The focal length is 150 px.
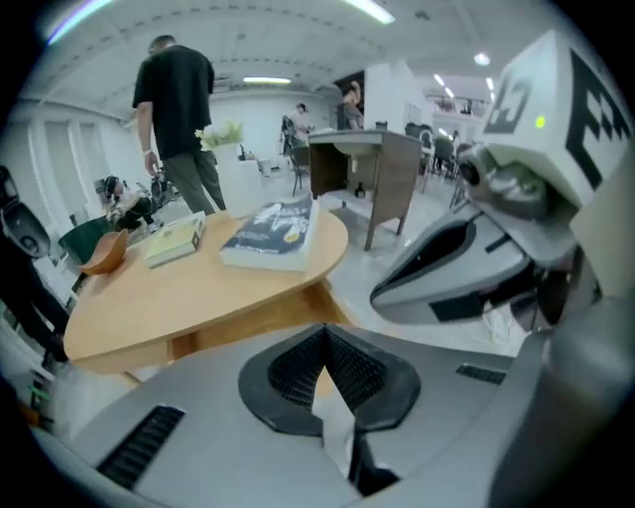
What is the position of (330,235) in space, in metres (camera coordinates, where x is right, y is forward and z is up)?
(0.025, 0.368, 0.042)

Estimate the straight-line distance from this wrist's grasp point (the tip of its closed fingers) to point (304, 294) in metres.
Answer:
0.25

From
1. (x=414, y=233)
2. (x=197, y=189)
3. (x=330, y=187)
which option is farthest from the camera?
(x=330, y=187)

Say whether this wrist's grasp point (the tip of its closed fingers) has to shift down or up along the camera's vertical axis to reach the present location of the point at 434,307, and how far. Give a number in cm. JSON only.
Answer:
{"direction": "up", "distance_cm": 2.6}

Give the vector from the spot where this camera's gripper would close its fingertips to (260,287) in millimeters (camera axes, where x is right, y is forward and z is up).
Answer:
(-112, 134, -7)

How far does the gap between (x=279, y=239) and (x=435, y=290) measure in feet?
0.88

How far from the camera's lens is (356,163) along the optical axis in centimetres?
102.4

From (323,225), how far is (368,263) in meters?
0.63

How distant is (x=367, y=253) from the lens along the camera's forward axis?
102.5 cm

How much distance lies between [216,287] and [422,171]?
3.77m

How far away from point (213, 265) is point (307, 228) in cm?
21.9

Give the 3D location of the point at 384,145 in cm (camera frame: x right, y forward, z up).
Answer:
(31.6, 61.7, 53.2)

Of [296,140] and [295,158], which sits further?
[296,140]

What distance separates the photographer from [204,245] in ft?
1.13

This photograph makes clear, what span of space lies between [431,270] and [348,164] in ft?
5.23

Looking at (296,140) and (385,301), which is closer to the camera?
(385,301)

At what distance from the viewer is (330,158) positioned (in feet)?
4.12

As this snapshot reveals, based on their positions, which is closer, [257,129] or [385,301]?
[385,301]

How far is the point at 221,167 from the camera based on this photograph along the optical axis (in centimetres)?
37.0

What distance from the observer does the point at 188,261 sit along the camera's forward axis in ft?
0.96

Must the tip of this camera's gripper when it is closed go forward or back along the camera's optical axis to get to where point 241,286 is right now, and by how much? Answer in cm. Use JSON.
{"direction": "forward", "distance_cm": 13.4}

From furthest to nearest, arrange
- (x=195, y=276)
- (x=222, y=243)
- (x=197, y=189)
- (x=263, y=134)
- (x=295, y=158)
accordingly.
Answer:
1. (x=263, y=134)
2. (x=295, y=158)
3. (x=197, y=189)
4. (x=222, y=243)
5. (x=195, y=276)

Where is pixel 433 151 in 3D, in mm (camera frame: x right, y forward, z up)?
(2100, 2089, 1895)

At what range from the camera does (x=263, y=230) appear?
0.31 meters

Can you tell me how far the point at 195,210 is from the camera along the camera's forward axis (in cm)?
77.6

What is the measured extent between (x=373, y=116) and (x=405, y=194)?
120.39 inches

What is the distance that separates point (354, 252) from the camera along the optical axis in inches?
40.67
